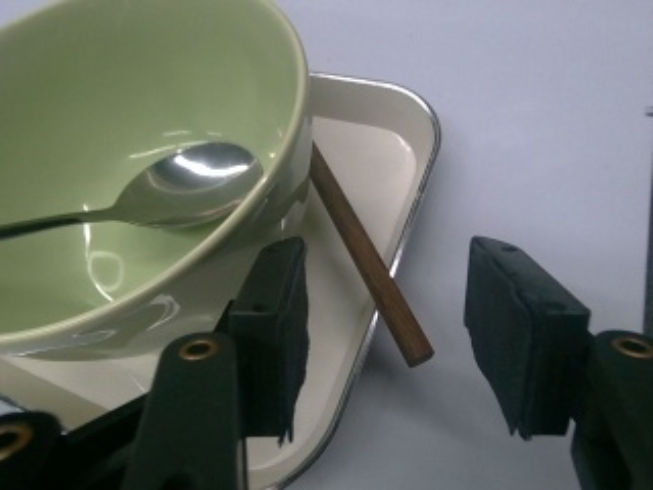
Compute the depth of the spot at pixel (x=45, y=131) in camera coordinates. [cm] About 15.8 centimetres.
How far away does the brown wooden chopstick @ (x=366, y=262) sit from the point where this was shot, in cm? Around 13.2 centimetres.
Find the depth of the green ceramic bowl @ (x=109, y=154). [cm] 17.2 centimetres from the camera.
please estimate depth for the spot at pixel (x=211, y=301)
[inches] 4.1 inches from the camera.
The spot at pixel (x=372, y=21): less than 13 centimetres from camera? no
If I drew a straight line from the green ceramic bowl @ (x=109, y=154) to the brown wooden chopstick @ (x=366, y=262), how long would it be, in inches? Somewhere around 4.3 inches.
